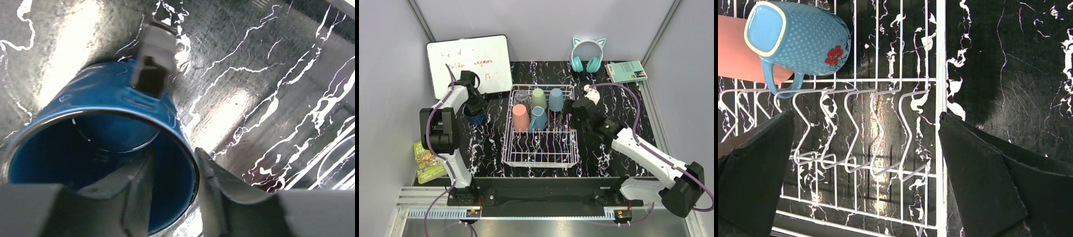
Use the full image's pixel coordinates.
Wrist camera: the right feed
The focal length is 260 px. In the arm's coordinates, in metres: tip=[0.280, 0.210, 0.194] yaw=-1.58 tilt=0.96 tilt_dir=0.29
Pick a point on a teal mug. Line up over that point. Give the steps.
Teal mug: at (804, 35)
Where the gripper would land: (924, 104)
Error right in the image ~ -0.094 m
Error up in the image ~ 0.072 m
Image right, in the arm's axes = (cos(yaw), sin(yaw)) = (cos(-1.58), sin(-1.58)) = (-0.009, -1.000)
Image up, in the arm's axes = (-sin(yaw), cos(yaw)) = (1.000, -0.009)
Move = error right * image right + error up * image up = -0.094 * (-0.009, -1.000) + 0.072 * (1.000, -0.009) = (0.073, 0.093) m
New position = tip + move = (0.280, 0.210) + (0.073, 0.093) = (0.353, 0.303) m
Distance to move = sqrt(0.073**2 + 0.093**2) = 0.118 m
Already lined up (within 0.02 m)? 0.118 >= 0.02, so no
